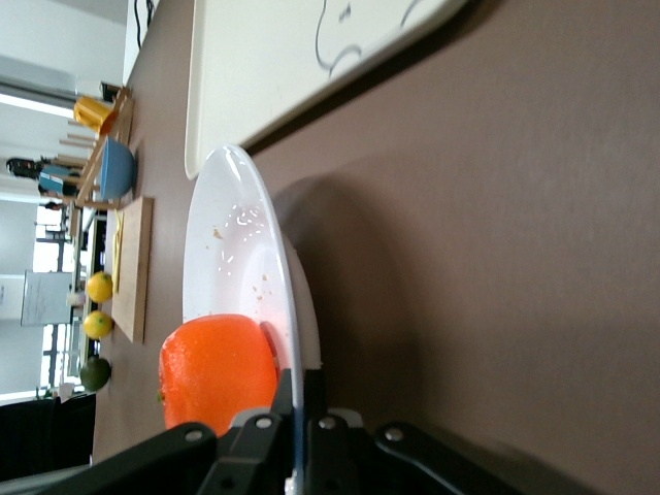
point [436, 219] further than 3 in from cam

yes

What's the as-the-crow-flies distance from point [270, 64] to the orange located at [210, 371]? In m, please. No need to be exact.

The real-world distance between point [270, 64] and the orange located at [210, 371] is approximately 0.21 m.

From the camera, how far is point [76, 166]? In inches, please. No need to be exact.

Relative to the camera, point [76, 166] sits at a depth of 42 in.

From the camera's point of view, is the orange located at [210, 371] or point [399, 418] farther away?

Of point [399, 418] and the orange located at [210, 371], the one sitting further away is the orange located at [210, 371].

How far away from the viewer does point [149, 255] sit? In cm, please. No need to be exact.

The depth of point [149, 255] is 64 cm.

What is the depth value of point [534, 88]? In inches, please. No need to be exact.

From the lens, point [534, 88] is about 5 in away.

